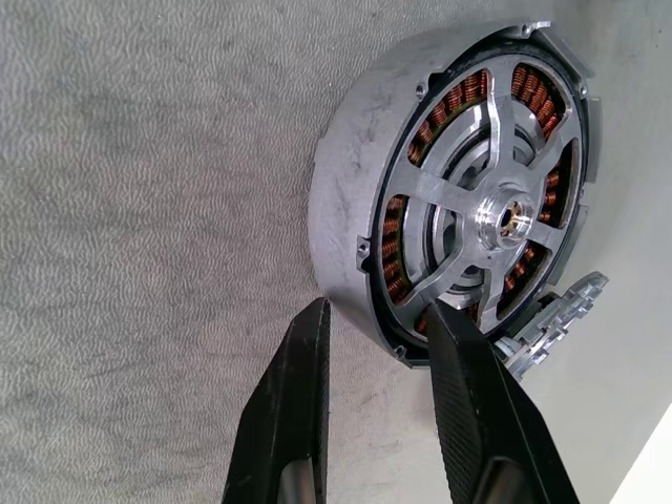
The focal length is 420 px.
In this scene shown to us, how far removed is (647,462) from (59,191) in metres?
0.728

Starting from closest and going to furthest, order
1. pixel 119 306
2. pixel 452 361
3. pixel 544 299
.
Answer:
pixel 452 361
pixel 119 306
pixel 544 299

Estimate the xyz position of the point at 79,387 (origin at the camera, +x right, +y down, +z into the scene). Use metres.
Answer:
(-0.062, 0.034, 0.102)

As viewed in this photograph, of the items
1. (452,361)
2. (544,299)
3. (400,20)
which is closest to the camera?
(452,361)

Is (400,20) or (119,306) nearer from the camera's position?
(119,306)

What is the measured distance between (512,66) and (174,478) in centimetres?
15.2

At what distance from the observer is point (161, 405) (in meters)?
0.117

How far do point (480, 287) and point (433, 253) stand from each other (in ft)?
0.100

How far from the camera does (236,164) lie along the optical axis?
106 millimetres

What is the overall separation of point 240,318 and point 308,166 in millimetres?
49

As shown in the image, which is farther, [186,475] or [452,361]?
[186,475]

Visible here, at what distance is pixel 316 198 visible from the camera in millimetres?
110

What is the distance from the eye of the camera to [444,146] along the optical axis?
0.102 metres

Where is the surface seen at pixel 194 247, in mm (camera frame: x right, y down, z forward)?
(-35, -1, 107)

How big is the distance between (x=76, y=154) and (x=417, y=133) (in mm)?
80

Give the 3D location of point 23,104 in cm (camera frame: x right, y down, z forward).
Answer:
(-5.9, -2.9, 7.9)

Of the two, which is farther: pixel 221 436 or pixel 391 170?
pixel 221 436

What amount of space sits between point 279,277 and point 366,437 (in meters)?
0.097

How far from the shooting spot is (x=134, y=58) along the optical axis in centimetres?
8.7

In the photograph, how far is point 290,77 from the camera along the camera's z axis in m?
0.107

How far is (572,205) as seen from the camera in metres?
0.145

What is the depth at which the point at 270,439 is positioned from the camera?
63 millimetres

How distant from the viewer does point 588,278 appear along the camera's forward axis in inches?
6.32
